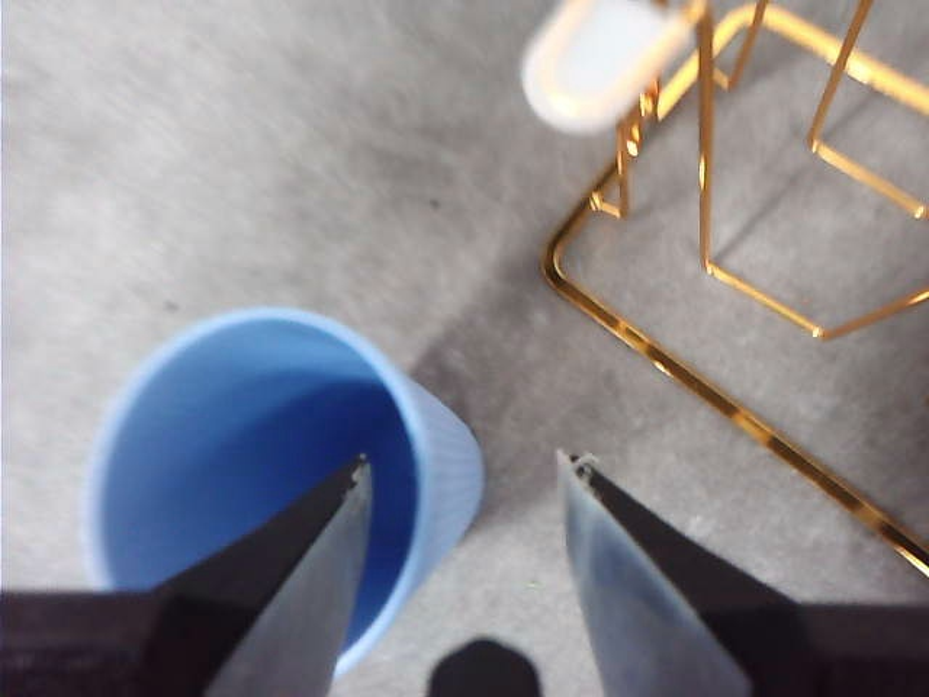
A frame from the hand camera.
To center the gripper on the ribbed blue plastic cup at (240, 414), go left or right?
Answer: left
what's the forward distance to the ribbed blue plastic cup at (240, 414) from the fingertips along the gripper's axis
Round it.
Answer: around 5 centimetres
